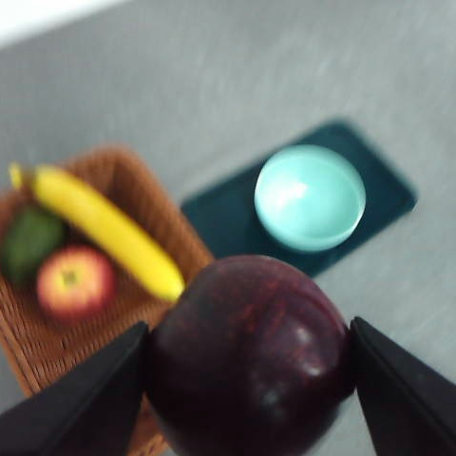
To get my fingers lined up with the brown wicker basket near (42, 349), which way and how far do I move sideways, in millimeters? Measured left/right from the fingertips, the brown wicker basket near (42, 349) sits 196 mm to the left.
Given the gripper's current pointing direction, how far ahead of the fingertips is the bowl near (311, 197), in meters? Along where the gripper points, the separation between its tips and the bowl near (311, 197) is 0.403 m.
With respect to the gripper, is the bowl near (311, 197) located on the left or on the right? Compared with the jaws, the bowl near (311, 197) is off to the right.
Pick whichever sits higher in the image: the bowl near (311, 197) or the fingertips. The bowl near (311, 197) is higher in the image.
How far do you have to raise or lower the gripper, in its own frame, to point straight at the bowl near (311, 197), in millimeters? The gripper's vertical error to the bowl near (311, 197), expressed in its own frame, is 77 mm down.
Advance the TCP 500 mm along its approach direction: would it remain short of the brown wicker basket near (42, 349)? No
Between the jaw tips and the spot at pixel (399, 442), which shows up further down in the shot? The spot at pixel (399, 442) is further down in the shot.
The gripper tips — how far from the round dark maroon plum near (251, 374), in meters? The distance separating the round dark maroon plum near (251, 374) from the fingertips is 0.024 m.
